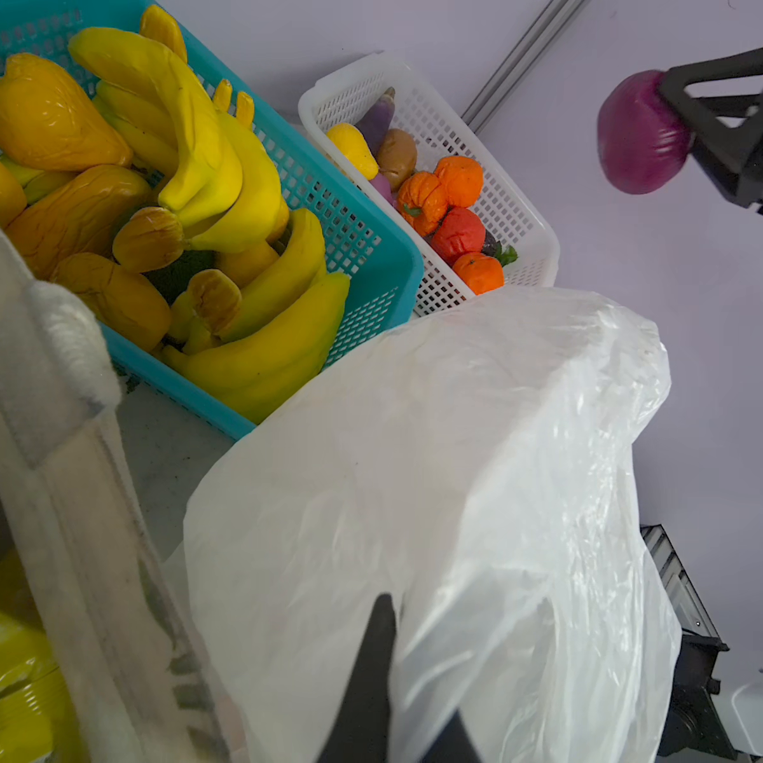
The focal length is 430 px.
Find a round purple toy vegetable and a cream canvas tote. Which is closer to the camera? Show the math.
Round purple toy vegetable: pixel (638, 142), depth ≈ 29.9 cm
Cream canvas tote: pixel (55, 463), depth ≈ 11.6 cm
Compare the depths: 11.6 < 29.9
Answer: cream canvas tote
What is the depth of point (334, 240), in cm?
44.6
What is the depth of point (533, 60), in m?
0.675
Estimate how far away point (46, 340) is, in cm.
11.0
